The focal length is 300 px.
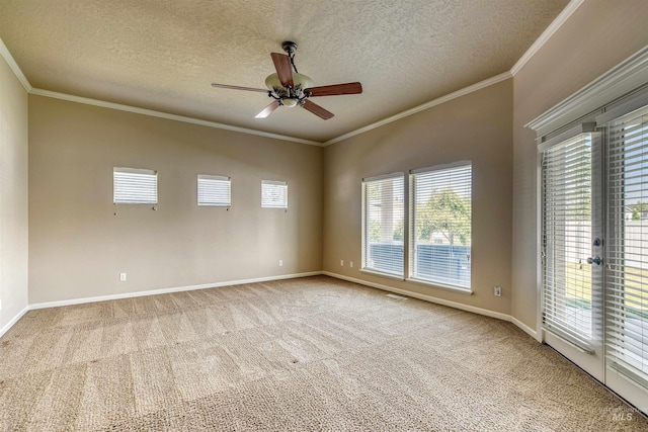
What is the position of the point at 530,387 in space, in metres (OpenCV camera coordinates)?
(1.56, 1.30, 2.28)

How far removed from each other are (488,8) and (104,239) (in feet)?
18.8

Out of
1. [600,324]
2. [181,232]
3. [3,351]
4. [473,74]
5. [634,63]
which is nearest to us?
[634,63]

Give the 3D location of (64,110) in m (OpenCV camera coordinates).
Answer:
(-3.86, -1.57, 4.50)

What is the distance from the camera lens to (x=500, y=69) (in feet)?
12.0

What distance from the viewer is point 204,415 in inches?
77.8

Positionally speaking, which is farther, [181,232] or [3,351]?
[181,232]

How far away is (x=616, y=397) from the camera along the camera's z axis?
2.14 metres

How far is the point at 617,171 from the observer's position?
2199 mm

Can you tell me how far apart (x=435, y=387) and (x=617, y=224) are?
1.80 metres

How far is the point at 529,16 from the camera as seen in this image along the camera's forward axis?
2705mm

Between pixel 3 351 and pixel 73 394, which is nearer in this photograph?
pixel 73 394

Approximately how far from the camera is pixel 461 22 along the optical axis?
2.78m

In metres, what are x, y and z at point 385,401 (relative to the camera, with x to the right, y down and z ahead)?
(0.43, 1.31, 2.13)

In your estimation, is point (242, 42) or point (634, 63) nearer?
point (634, 63)

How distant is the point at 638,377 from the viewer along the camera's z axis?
1965mm

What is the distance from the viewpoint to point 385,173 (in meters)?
5.46

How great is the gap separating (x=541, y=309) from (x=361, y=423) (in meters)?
2.32

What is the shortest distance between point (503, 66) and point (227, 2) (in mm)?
3118

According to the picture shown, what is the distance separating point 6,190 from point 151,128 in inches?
85.2

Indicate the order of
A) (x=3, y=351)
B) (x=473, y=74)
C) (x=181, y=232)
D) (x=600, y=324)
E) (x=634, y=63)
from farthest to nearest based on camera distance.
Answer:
1. (x=181, y=232)
2. (x=473, y=74)
3. (x=3, y=351)
4. (x=600, y=324)
5. (x=634, y=63)

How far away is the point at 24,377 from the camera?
244 centimetres

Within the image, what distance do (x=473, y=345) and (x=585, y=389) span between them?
0.91m
